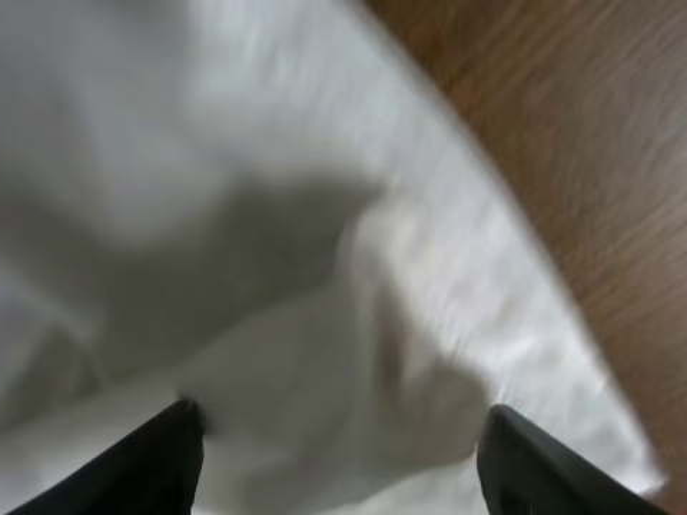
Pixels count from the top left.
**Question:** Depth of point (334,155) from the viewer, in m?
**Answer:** 0.094 m

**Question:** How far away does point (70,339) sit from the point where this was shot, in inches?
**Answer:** 4.6 in

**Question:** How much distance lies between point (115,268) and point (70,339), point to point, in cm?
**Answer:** 2.4 cm

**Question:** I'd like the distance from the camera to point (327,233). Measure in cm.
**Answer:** 10.1 cm

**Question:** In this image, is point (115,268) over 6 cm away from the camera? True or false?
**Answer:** True

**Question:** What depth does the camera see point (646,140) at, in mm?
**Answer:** 89 mm

